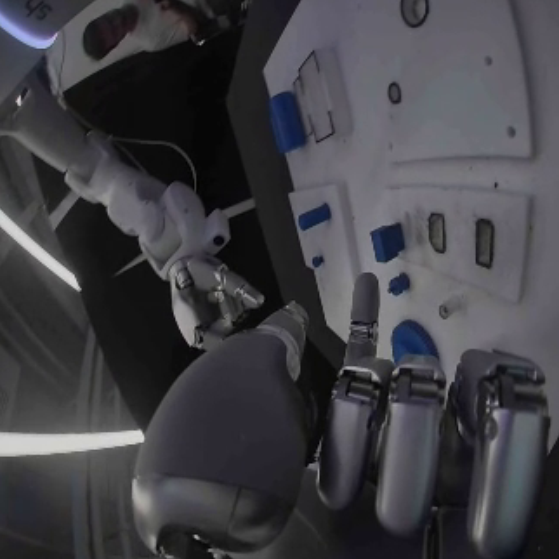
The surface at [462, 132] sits 9.2 cm from the camera.
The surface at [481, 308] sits 11.4 cm from the camera.
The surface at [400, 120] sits 13.0 cm from the camera.
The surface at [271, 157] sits 40.7 cm from the camera.
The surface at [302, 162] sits 29.5 cm from the camera.
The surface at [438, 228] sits 13.0 cm from the camera.
